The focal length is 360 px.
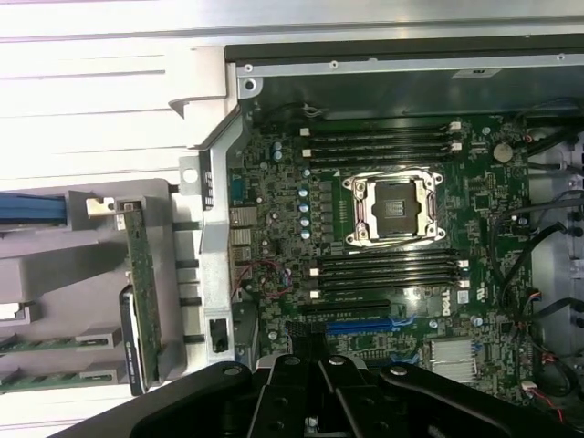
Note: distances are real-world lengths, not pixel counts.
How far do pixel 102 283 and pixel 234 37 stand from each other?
289 mm

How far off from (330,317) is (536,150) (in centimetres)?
27.5

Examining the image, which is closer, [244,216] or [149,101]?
[244,216]

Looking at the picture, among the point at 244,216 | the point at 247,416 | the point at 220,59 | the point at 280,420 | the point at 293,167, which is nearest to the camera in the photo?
the point at 280,420

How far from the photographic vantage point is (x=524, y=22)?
379mm

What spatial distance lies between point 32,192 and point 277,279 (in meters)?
0.267

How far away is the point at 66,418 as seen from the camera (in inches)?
14.87

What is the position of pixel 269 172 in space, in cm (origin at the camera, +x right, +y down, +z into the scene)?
(-2.2, -5.1, 35.8)

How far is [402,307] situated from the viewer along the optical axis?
14.42 inches

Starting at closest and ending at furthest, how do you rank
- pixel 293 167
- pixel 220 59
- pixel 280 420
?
pixel 280 420, pixel 220 59, pixel 293 167

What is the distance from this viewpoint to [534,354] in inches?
14.61

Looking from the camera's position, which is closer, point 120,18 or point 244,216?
point 244,216

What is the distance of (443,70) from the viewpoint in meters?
0.216

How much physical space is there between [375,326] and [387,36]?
301mm

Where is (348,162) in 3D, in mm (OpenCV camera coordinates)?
(57, -60, 359)

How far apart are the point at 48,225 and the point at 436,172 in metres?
0.371

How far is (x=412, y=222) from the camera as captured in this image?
14.25 inches

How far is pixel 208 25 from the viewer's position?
373 mm

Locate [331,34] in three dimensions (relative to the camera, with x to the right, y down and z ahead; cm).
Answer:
(4.3, -19.9, 37.6)

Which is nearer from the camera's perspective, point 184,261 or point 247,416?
point 247,416

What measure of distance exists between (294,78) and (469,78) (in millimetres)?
132

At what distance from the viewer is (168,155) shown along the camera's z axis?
0.374 metres

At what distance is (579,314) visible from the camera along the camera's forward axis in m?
0.375
